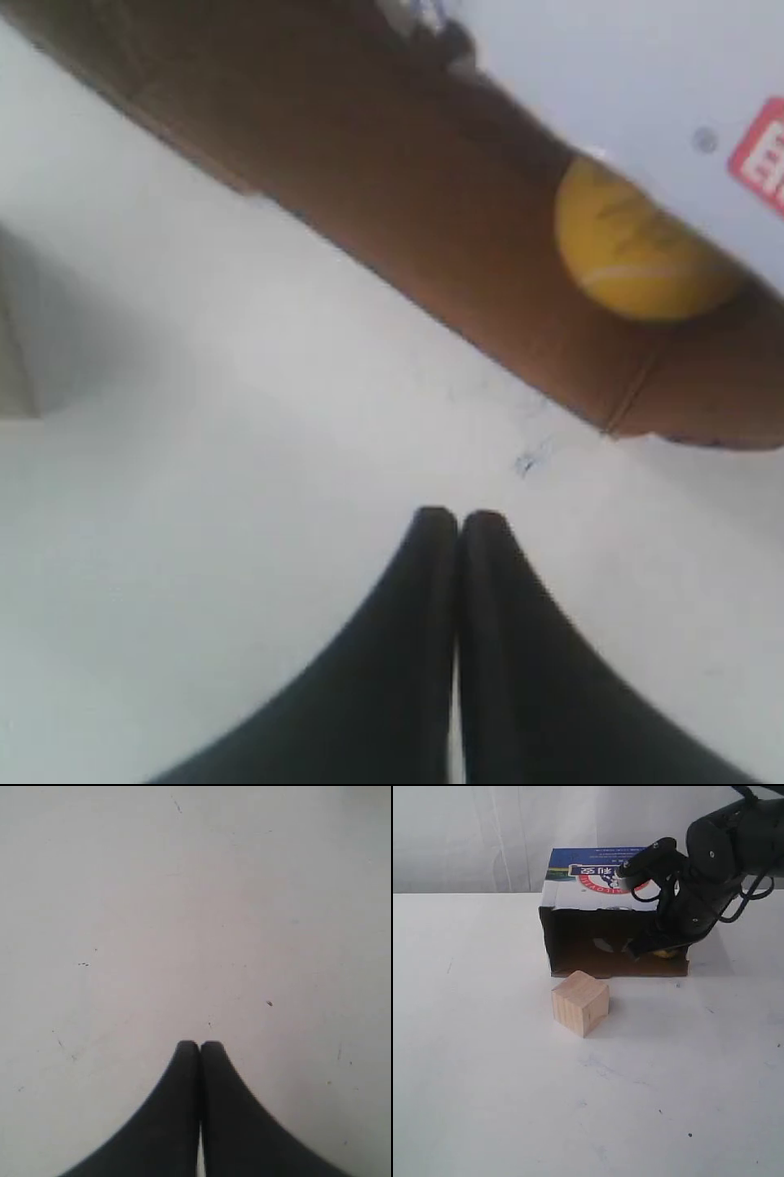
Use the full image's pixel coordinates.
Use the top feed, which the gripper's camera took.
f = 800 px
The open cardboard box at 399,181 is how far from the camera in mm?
232 millimetres
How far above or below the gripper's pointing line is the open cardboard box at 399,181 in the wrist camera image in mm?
Up 38 millimetres
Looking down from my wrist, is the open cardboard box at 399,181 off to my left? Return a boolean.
True
